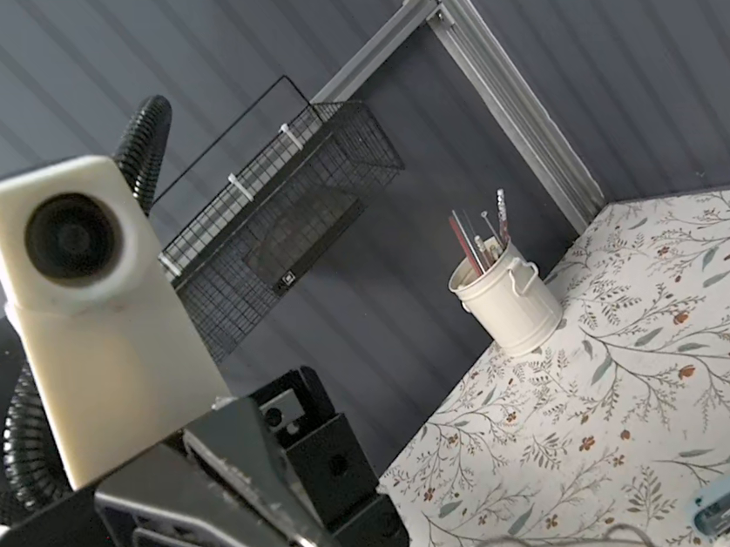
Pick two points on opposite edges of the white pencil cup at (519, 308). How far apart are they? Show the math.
Physical span ~ 11.4 cm
Endpoints: (486, 270), (546, 339)
Span in pixels = sqrt((546 - 486)**2 + (339 - 270)**2) = 91 px
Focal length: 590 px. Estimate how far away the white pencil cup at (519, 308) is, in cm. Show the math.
Depth = focal length * physical span / span in pixels = 590 * 11.4 / 91 = 73.9 cm
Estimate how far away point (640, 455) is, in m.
0.491
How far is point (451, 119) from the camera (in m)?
0.844
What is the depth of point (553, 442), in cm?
58.4
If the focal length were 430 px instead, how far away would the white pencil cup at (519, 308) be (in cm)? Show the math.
Depth = focal length * physical span / span in pixels = 430 * 11.4 / 91 = 53.9 cm
